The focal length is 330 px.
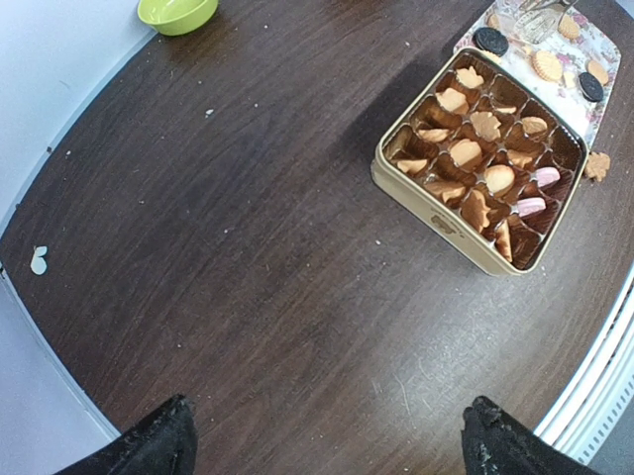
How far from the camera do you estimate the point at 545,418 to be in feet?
0.975

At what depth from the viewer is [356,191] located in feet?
1.082

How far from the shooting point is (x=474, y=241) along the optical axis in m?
0.277

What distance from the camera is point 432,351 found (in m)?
0.311

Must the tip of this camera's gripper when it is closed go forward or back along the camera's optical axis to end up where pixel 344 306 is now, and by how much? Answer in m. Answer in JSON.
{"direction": "forward", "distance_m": 0.225}

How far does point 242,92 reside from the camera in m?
0.346

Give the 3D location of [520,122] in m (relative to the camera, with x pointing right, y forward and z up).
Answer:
(0.197, 0.282, 0.127)

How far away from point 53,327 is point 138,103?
306 millimetres

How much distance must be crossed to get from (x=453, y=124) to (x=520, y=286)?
185 millimetres

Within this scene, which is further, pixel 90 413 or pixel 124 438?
pixel 90 413

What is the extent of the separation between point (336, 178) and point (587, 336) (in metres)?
0.353

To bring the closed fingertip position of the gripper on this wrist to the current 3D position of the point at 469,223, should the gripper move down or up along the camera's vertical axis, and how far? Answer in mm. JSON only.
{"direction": "up", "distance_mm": 75}

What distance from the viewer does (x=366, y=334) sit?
1.030ft

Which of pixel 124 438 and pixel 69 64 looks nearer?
pixel 124 438

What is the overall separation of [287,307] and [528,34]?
0.479 m

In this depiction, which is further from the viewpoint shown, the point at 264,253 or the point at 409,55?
the point at 409,55

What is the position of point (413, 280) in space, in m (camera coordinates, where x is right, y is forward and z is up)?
(0.086, 0.319, -0.032)

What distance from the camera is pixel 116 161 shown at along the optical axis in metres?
0.341

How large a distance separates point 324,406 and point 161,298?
20.2cm

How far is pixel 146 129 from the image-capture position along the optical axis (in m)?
0.344

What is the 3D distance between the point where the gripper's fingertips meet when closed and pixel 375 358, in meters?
0.230

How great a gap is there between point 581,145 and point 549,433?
335 mm

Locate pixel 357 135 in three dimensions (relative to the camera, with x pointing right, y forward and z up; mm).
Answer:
(33, 336, 119)

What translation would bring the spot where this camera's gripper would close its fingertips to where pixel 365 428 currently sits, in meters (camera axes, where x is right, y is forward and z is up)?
(0.039, 0.210, -0.131)

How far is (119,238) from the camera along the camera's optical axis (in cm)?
33.0
